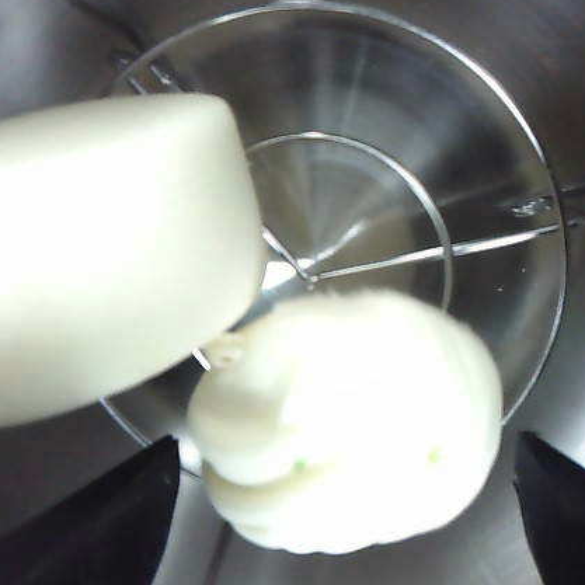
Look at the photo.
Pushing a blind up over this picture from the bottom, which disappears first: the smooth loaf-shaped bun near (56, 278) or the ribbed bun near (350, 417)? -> the ribbed bun
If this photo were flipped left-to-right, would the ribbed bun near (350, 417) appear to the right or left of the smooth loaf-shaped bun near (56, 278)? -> left
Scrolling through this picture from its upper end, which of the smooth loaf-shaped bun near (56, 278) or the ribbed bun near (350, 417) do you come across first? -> the smooth loaf-shaped bun
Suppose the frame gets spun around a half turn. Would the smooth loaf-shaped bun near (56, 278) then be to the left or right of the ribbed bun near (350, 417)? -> right
